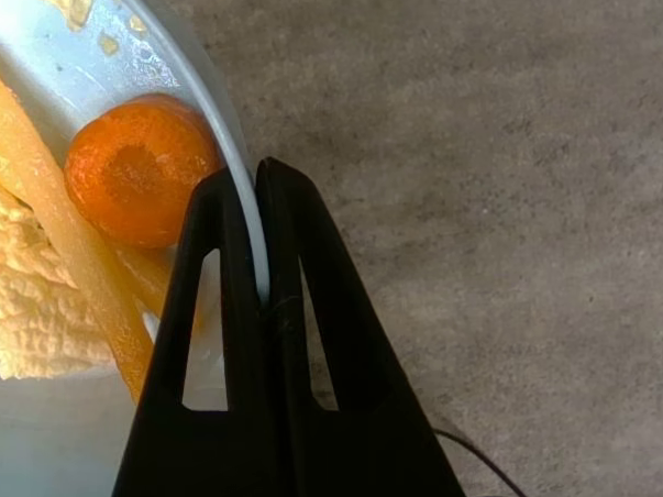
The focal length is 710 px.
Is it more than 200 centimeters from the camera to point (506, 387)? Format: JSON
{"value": false}
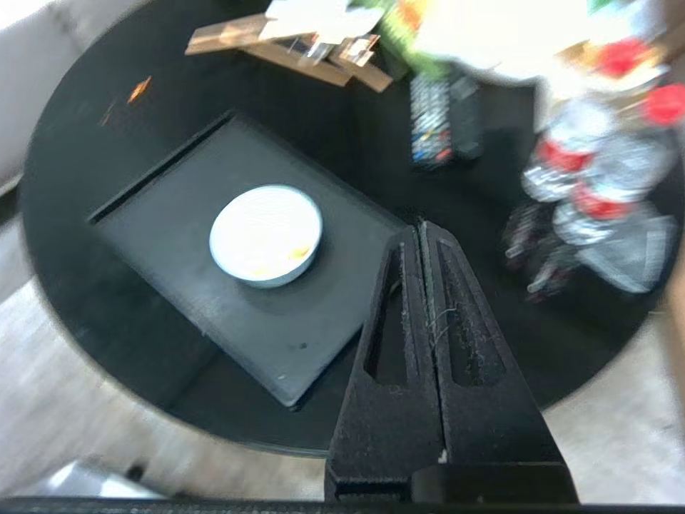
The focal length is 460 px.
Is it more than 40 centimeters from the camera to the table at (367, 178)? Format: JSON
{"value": true}
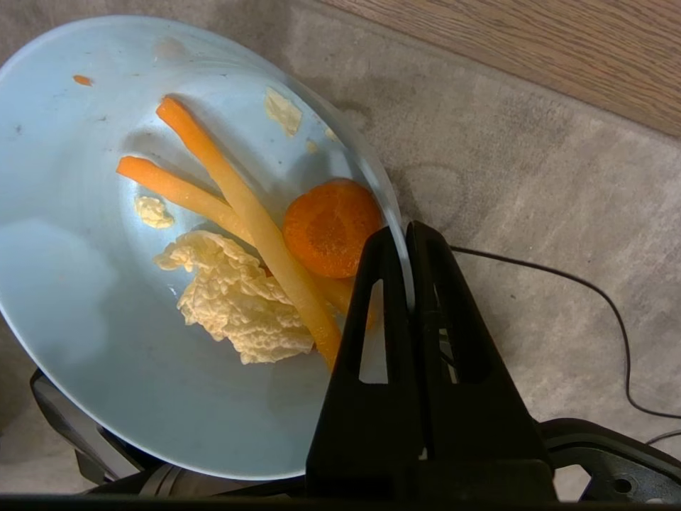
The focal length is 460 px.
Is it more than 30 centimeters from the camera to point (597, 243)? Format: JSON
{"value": true}
